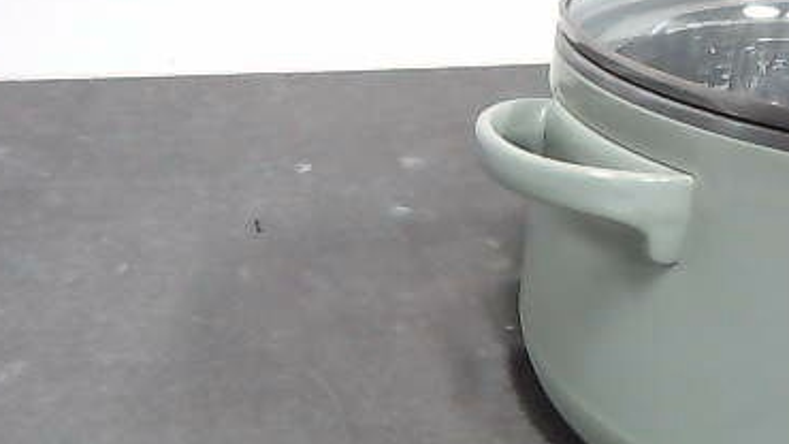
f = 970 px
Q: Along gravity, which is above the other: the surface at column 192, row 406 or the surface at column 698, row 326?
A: The surface at column 698, row 326
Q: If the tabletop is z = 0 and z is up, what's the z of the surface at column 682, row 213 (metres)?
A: About 0.113 m
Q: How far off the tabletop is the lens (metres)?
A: About 0.212 m
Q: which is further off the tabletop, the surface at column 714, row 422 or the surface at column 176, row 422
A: The surface at column 714, row 422
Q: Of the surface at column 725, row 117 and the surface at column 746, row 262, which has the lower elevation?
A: The surface at column 746, row 262
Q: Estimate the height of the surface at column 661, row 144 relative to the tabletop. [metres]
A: About 0.126 m
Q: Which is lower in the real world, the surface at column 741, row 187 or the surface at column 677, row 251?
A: The surface at column 677, row 251
